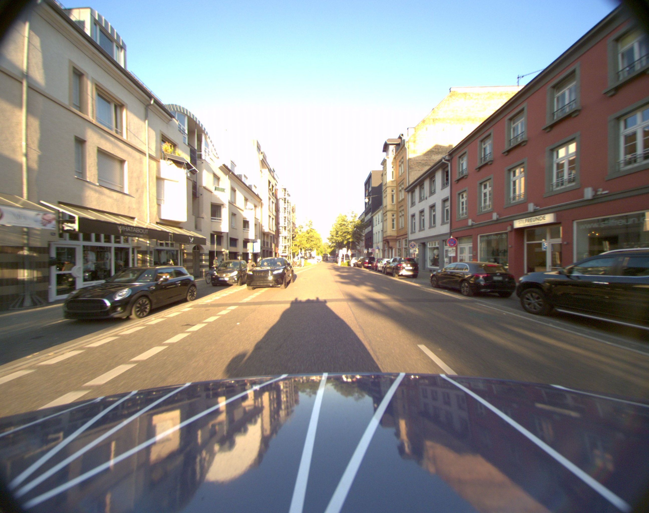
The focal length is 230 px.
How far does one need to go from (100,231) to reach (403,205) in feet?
93.3

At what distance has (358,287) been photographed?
12.4 m

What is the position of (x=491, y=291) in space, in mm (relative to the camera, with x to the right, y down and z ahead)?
(6329, 1223, 8696)

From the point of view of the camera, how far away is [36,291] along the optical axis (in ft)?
25.4

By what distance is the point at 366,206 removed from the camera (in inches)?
2185

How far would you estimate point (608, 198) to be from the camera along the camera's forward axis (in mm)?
8014

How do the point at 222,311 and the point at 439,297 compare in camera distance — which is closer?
the point at 222,311

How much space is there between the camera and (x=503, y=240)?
14.1 metres

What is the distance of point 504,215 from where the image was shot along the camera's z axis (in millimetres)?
12819

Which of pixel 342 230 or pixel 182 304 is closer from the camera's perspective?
pixel 182 304

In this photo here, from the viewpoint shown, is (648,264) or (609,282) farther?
(609,282)

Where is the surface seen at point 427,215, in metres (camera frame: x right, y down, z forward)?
(10.04, -4.28, 22.54)

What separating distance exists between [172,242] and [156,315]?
10.00 m

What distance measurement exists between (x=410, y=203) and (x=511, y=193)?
14.9 metres

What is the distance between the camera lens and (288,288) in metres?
12.6

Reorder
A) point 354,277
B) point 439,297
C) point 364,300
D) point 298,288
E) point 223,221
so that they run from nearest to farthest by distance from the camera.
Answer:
point 364,300, point 439,297, point 298,288, point 354,277, point 223,221

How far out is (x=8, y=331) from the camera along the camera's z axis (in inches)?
224

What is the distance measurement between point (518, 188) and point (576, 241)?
4.21m

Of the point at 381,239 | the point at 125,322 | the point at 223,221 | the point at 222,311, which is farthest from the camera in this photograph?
the point at 381,239

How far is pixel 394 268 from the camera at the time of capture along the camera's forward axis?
18587 mm

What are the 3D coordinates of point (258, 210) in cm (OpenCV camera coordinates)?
(-1001, -724, 3370)

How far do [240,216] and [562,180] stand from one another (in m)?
26.5

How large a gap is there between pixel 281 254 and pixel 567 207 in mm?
43226
